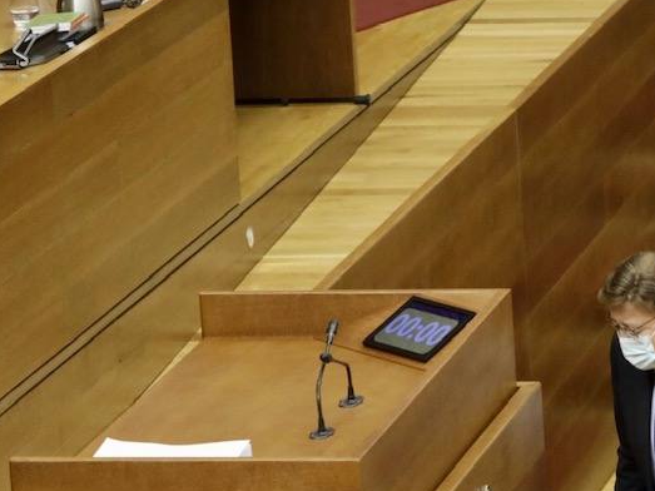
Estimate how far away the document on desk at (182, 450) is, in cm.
541.4
